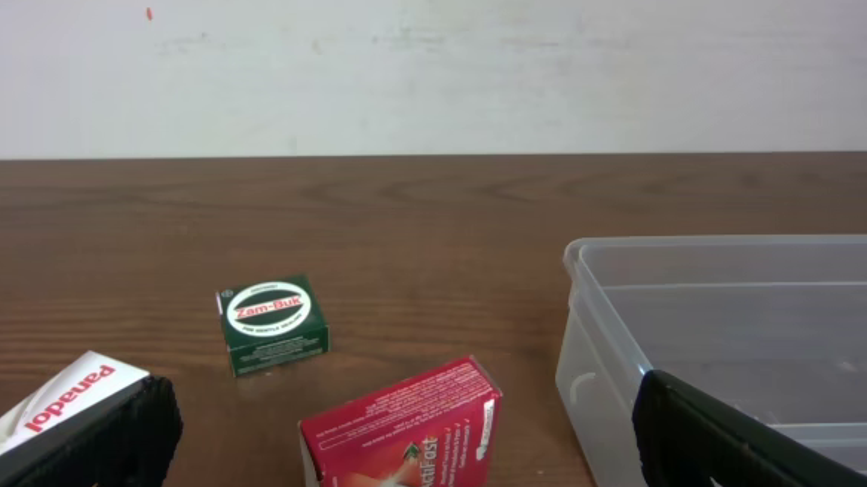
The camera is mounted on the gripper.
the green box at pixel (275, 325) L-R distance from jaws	Left: 7.8 cm.
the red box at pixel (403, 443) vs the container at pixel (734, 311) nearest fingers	The red box.
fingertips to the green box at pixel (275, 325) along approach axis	18.2 cm.
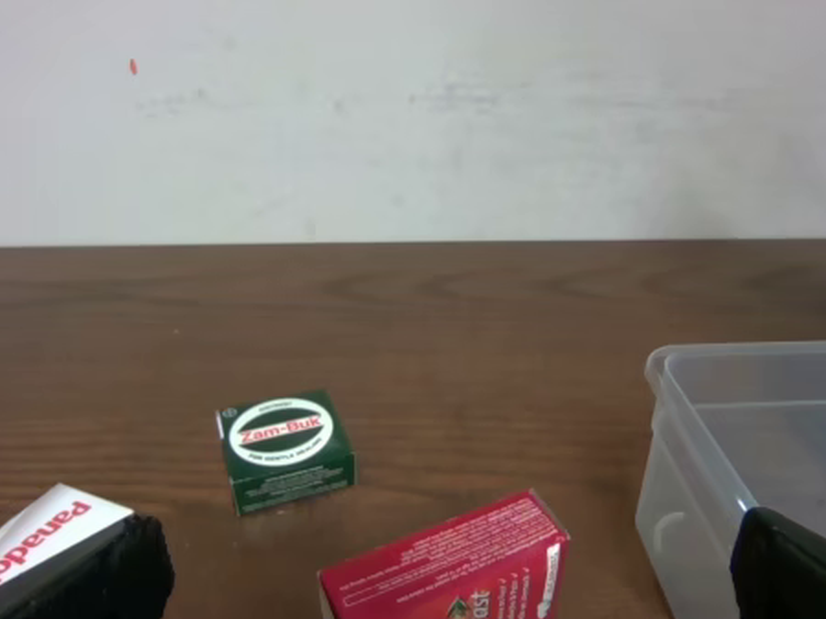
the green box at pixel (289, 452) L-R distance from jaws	Left: 7.8 cm.
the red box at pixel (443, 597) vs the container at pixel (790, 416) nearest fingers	The red box.
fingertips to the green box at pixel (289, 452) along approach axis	18.2 cm.
